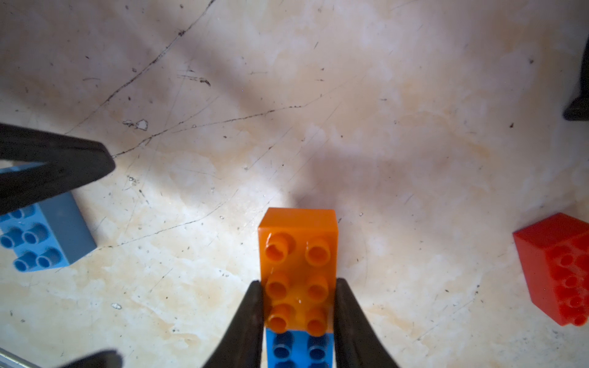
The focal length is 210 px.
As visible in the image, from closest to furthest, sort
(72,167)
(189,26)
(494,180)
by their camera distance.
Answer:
(72,167), (189,26), (494,180)

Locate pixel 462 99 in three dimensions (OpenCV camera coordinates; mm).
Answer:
(96, -44, 119)

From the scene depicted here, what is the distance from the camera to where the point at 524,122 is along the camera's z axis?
0.399 ft

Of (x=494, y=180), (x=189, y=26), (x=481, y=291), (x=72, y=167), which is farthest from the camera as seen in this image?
(x=481, y=291)

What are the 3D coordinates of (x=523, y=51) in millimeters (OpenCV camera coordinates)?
(124, -66, 112)

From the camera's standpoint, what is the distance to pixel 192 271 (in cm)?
15.3

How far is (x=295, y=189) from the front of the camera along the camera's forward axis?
134 mm

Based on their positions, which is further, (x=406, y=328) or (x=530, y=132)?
(x=406, y=328)

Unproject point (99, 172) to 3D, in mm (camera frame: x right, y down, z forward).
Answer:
(-89, -4, 94)

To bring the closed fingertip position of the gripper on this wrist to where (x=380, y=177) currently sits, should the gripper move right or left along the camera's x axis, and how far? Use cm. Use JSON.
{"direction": "right", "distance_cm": 5.3}

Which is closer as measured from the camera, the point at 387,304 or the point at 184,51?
the point at 184,51

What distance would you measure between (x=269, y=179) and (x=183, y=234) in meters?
0.072

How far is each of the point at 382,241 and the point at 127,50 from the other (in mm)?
189

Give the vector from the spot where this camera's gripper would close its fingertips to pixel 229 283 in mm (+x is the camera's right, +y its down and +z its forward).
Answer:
(-51, 21, 60)

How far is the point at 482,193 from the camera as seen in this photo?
0.438 ft

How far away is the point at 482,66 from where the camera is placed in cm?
11.4

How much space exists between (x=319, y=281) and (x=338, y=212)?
0.206 ft

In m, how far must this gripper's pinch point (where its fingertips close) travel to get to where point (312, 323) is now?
0.012

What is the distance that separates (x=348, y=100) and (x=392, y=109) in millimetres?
26

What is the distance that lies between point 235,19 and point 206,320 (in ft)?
0.643

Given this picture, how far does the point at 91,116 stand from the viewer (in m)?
0.124

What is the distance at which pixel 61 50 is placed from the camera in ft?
0.375

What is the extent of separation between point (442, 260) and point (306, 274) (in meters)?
0.120

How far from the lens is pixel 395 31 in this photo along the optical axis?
11.0cm

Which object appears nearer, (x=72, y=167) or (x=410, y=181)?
(x=72, y=167)

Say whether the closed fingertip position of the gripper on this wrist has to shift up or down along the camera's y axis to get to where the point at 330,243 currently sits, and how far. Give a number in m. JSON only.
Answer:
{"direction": "up", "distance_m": 0.028}

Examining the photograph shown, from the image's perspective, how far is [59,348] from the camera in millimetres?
175
